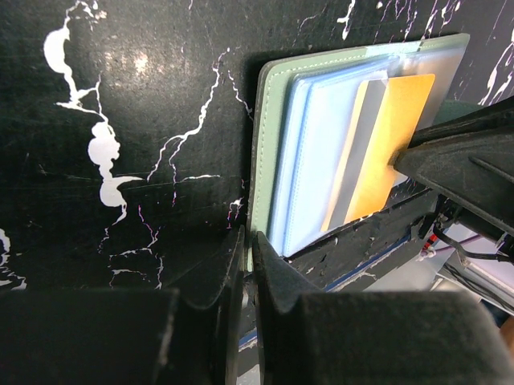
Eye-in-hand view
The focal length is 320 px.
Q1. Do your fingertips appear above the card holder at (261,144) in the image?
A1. no

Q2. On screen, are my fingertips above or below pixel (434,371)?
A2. above

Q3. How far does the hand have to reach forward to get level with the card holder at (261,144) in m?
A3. 0.009 m

